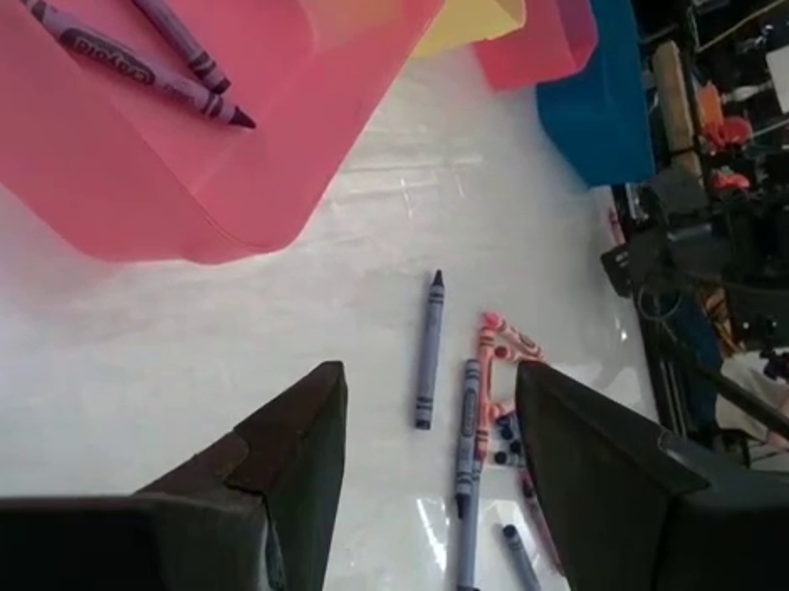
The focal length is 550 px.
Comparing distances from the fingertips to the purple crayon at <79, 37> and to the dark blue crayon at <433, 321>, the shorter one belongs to the purple crayon.
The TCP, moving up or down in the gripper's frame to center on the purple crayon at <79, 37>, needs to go 72 millimeters up.
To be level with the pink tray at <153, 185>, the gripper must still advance 18 millimeters.
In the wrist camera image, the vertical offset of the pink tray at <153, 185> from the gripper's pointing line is 38 millimeters up.
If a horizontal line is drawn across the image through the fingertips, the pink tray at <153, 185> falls above it.
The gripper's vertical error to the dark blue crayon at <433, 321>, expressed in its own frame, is 65 millimeters down.
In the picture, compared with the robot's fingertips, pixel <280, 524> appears lower.
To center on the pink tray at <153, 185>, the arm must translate left.
